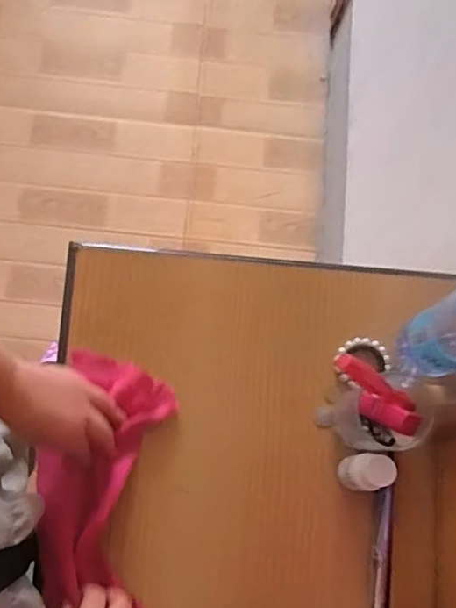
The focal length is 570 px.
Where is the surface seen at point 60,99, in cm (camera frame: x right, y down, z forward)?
(-43.8, -50.3, 150.3)

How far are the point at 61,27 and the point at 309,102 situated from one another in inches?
26.36

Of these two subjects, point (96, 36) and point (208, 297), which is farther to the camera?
point (96, 36)

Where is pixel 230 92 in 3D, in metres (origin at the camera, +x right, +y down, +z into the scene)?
(-0.010, -0.516, 1.569)

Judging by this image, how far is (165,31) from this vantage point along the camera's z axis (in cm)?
161.4

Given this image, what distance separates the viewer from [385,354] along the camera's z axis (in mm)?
634

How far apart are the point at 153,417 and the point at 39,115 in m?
1.144

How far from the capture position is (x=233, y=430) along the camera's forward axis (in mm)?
608

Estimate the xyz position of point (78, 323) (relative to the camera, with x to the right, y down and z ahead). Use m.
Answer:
(-0.166, 0.025, 0.607)

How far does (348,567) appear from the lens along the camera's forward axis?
1.882ft

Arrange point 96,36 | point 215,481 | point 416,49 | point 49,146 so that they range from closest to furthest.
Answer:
point 215,481, point 416,49, point 49,146, point 96,36

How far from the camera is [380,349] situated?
2.079ft

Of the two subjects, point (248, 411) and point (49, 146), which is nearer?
point (248, 411)

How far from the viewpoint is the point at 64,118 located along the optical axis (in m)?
1.461

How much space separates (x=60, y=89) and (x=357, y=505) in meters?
1.317

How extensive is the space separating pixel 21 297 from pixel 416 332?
0.980m

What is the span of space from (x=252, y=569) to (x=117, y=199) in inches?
40.55

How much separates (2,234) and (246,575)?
3.465 feet

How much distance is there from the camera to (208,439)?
1.994ft

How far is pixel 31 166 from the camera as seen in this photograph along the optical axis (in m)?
1.410

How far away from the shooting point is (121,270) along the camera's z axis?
24.58 inches

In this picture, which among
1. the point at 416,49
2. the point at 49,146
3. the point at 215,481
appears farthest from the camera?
the point at 49,146
